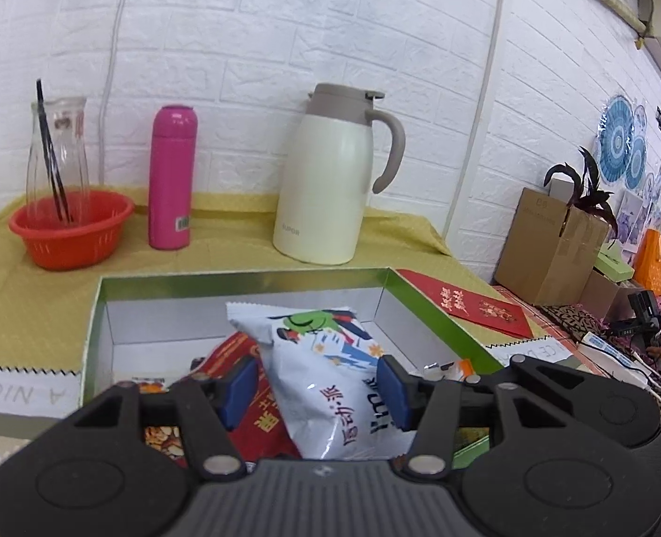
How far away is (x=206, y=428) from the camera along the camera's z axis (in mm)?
70

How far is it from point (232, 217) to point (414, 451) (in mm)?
532

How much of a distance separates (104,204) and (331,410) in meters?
0.48

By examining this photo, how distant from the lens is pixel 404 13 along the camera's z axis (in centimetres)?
48.4

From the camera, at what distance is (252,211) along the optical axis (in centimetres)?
55.8

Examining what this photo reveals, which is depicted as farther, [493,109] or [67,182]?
[493,109]

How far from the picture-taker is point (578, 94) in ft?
2.24

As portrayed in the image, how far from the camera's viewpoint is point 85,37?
0.34 m

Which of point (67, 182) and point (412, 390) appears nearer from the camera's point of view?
point (412, 390)

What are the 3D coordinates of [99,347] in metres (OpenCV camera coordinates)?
(-0.161, 0.054, 0.200)

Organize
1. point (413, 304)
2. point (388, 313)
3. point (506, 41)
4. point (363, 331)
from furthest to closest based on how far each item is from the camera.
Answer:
point (506, 41) → point (388, 313) → point (413, 304) → point (363, 331)

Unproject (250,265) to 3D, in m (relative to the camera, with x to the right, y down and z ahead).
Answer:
(-0.109, -0.004, 0.469)

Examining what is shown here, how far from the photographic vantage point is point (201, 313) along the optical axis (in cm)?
28.6

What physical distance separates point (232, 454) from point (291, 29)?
56.7 centimetres

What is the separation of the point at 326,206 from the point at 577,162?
809 millimetres

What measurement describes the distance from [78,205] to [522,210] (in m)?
0.89

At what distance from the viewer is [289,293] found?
0.32 m

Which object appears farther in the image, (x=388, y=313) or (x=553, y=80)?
(x=553, y=80)

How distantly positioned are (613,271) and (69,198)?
3.933ft

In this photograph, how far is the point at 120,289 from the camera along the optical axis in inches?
9.57

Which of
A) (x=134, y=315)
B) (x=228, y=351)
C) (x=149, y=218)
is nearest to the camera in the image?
(x=228, y=351)

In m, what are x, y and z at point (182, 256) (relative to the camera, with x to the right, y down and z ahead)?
(-0.203, -0.018, 0.449)

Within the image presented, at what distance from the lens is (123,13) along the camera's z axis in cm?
34.4
